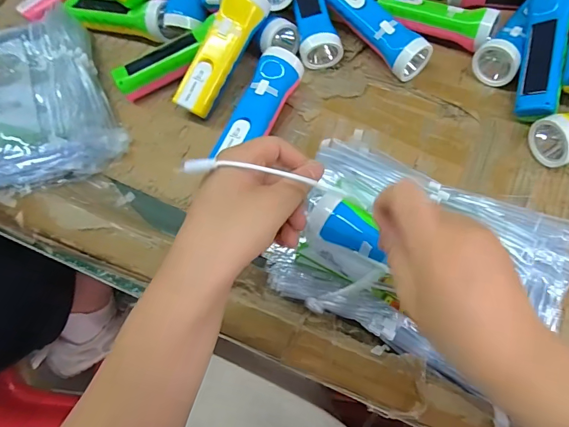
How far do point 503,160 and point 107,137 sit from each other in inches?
17.87

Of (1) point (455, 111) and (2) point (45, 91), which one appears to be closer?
(1) point (455, 111)

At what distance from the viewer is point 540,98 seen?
371 mm

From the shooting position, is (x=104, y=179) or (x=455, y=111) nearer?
(x=455, y=111)

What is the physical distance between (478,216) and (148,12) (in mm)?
482

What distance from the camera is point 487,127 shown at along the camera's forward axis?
0.41 meters

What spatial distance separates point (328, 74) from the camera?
49.4cm

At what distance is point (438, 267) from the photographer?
0.627ft

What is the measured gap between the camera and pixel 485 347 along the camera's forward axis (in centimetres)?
19.3

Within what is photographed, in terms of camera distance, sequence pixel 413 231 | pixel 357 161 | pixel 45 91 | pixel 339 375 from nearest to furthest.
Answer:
pixel 413 231 < pixel 339 375 < pixel 357 161 < pixel 45 91

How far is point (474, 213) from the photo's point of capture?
1.117 feet

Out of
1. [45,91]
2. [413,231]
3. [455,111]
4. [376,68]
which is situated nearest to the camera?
[413,231]

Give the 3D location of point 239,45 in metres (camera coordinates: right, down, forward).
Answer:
(-0.049, -0.202, 0.469)

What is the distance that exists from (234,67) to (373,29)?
6.98 inches

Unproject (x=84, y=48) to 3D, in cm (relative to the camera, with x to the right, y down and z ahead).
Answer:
(-25.1, -21.4, 54.1)

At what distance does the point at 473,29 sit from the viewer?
451 millimetres

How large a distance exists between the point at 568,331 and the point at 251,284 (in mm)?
295

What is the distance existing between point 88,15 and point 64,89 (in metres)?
0.13

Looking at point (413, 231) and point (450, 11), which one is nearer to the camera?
point (413, 231)

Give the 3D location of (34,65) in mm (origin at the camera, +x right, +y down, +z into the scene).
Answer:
(-317, -194, 559)

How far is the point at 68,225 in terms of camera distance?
44.6cm

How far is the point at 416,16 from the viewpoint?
47.8 centimetres

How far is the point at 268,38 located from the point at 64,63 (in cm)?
25.8
